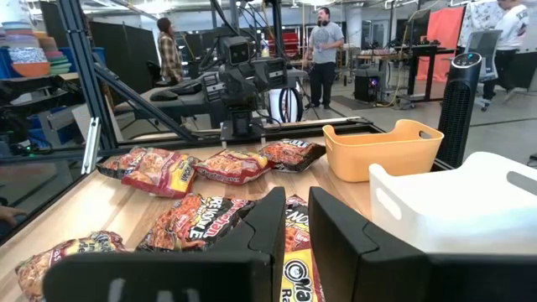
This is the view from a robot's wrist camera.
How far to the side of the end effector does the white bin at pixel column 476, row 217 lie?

19.3 centimetres to the right

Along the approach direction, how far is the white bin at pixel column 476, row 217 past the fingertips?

13.5 centimetres

